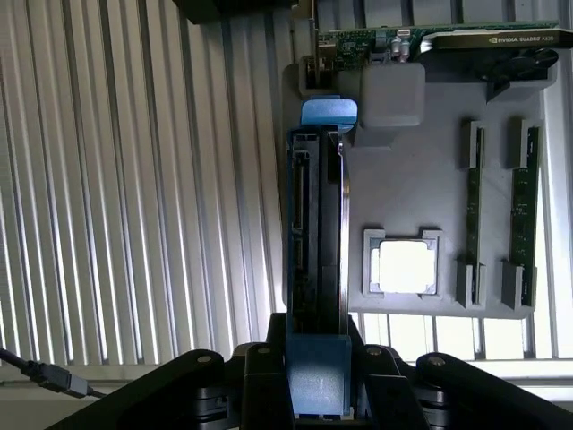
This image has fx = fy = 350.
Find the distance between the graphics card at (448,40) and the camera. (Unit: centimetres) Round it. 21 cm from the camera.
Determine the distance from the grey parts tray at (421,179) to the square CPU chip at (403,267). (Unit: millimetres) About 74 mm apart.
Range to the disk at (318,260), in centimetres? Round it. It's about 12 cm away.
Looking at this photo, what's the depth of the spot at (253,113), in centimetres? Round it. It's 32 cm away.
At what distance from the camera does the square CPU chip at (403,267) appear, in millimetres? Depth: 283 mm.
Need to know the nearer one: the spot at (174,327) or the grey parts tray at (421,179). I'd say the grey parts tray at (421,179).
